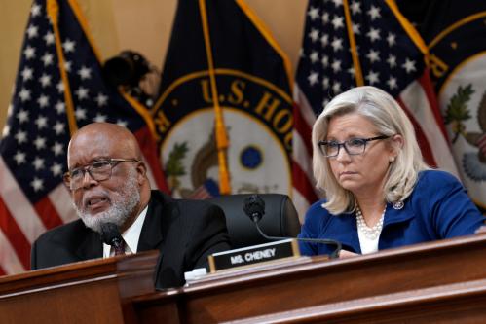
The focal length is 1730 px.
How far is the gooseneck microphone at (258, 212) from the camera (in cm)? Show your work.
Opposite edges: (243, 200), (339, 256)
Real span across the line of sight ≈ 34.0 cm
Span in pixels = sqrt((339 - 243)^2 + (256 - 200)^2) = 111 px
Distance from the camera = focal length * real span / span in pixels = 1730 * 34.0 / 111 = 529.9 cm
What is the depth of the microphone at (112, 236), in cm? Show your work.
Opposite edges: (107, 222), (118, 250)
Real span across the line of sight ≈ 9.5 cm
Span in pixels = sqrt((118 - 107)^2 + (250 - 222)^2) = 30 px
Distance from the camera = focal length * real span / span in pixels = 1730 * 9.5 / 30 = 547.8 cm
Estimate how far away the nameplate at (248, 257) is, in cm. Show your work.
Opposite edges: (208, 263), (298, 246)
Real span across the line of sight ≈ 22.7 cm
Span in pixels = sqrt((298 - 208)^2 + (263 - 246)^2) = 92 px
Distance from the camera = focal length * real span / span in pixels = 1730 * 22.7 / 92 = 426.9 cm
